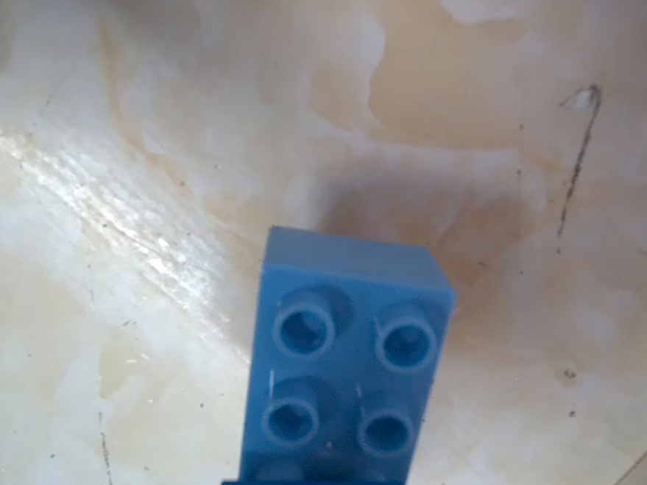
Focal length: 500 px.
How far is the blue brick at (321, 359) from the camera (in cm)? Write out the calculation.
Physical size ≈ 3.1 cm
Edges: (252, 351), (434, 374)
Size in the image = √((434 - 252)² + (374 - 351)²) = 183 px
Distance from the camera = focal length × physical size / size in the image = 500 × 3.1 / 183 = 8.5 cm
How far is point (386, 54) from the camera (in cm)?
10.2
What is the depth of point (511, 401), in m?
0.131
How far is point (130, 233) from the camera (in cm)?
11.4
